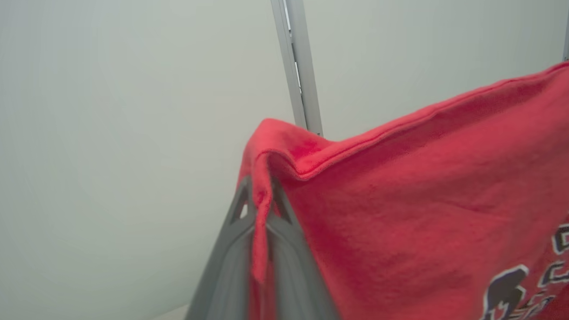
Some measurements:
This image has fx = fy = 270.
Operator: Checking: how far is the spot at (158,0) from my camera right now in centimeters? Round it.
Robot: 50
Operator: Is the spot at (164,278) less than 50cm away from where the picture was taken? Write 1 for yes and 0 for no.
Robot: 0
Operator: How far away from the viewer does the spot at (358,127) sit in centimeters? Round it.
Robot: 75
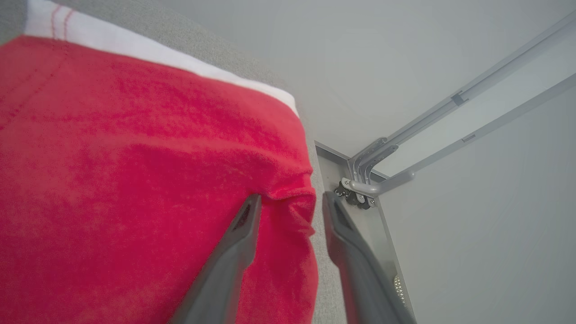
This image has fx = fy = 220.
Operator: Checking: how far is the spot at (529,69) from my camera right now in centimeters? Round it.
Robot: 58
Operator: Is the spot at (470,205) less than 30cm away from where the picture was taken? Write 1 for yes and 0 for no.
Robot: 0
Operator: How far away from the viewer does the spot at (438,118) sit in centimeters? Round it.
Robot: 74
